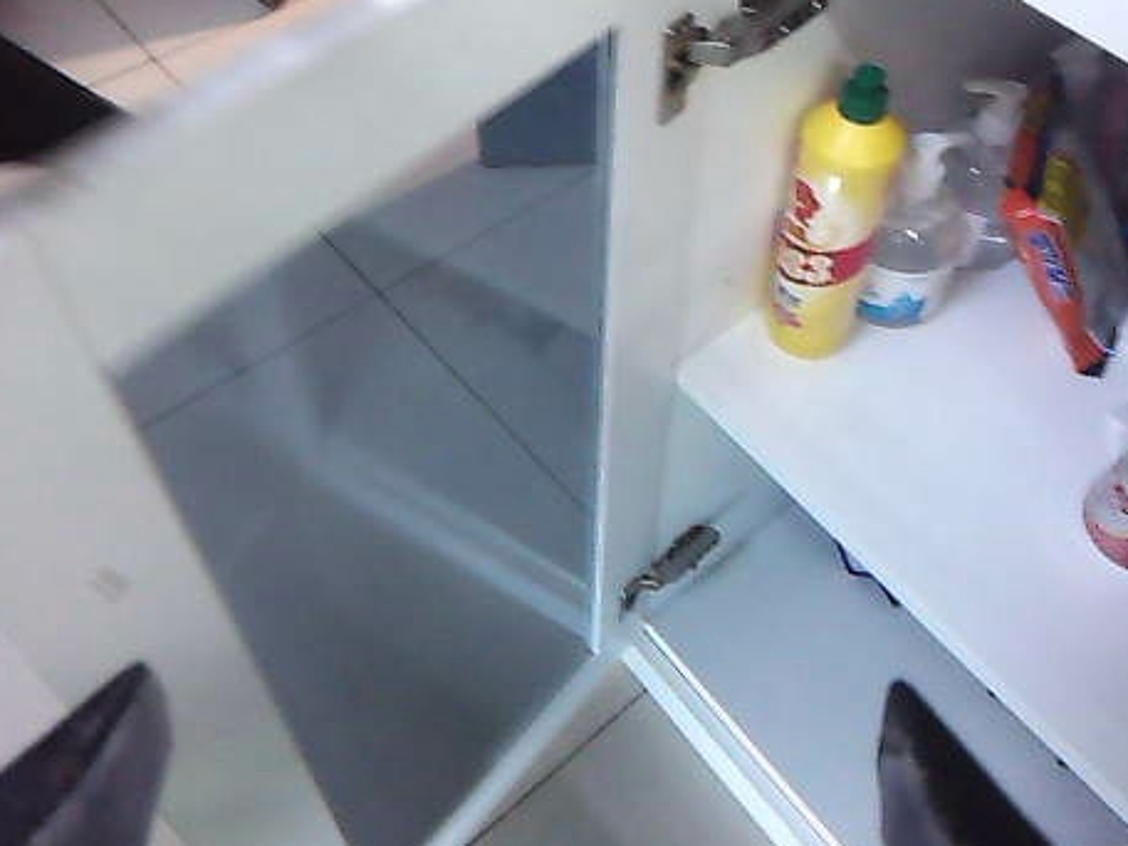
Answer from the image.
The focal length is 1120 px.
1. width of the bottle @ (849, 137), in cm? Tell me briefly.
The bottle @ (849, 137) is roughly 5.4cm across.
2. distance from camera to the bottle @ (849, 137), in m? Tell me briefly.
Looking through the camera, the bottle @ (849, 137) is about 0.643m away.
